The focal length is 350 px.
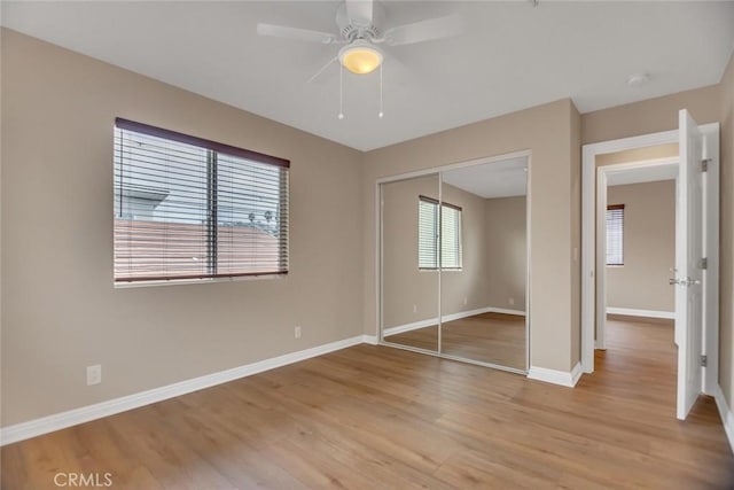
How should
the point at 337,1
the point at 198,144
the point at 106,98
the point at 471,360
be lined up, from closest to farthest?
the point at 337,1
the point at 106,98
the point at 198,144
the point at 471,360

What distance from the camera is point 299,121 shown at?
3750mm

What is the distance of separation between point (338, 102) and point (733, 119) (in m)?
2.95

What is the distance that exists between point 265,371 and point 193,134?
236 cm

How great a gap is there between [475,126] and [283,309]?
2861 mm

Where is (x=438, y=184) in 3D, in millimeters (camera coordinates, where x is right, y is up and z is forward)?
(863, 732, 4211)

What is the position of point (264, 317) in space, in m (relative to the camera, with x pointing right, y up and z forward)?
(-1.06, -0.74, 3.60)

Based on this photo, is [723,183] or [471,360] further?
[471,360]

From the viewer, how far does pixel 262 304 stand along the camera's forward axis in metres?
3.59

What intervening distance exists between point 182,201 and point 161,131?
1.94ft

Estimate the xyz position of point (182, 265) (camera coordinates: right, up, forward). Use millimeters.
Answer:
(-1600, -179, 3039)

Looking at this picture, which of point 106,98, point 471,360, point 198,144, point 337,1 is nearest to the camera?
point 337,1

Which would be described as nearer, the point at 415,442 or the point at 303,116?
the point at 415,442

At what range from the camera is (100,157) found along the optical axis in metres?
2.60

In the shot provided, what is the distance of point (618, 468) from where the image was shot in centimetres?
193

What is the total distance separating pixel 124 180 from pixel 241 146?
1091mm

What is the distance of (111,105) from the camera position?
266 centimetres

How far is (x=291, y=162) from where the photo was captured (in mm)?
3910

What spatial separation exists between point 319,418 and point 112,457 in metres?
1.24

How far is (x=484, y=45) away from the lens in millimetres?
2373

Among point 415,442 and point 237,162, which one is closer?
point 415,442

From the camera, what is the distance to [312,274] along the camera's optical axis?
411 cm

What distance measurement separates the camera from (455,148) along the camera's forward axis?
3943 mm
